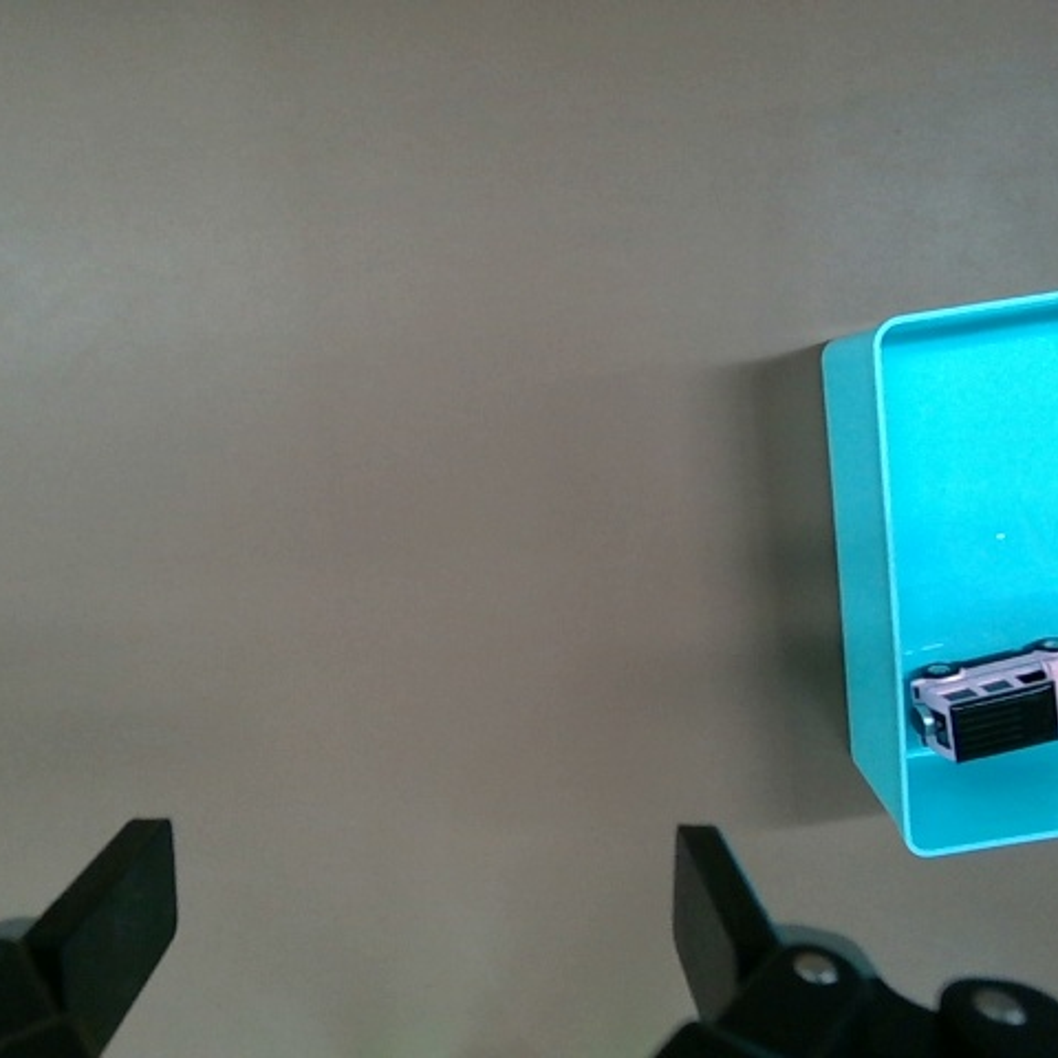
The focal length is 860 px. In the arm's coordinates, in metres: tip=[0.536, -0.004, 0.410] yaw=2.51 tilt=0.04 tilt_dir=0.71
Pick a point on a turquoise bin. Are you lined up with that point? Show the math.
Turquoise bin: at (860, 574)
Where the gripper would land: (474, 522)
Gap right in the picture ≈ 0.245 m
Gap up in the picture ≈ -0.028 m
Picture right, in the arm's axes = (cos(yaw), sin(yaw)) = (cos(2.51), sin(2.51)) = (-0.807, 0.590)
Picture up, in the arm's axes = (-sin(yaw), cos(yaw)) = (-0.590, -0.807)
Move = gap right × picture right + gap up × picture up = 0.245 × (-0.807, 0.590) + (-0.028) × (-0.590, -0.807) = (-0.181, 0.167) m
Target = tip + move = (0.536, -0.004) + (-0.181, 0.167) = (0.355, 0.163) m
Distance to move = √((-0.181)² + 0.167²) = 0.246 m
Lined up (within 0.02 m)? 0.246 ≥ 0.02, so no
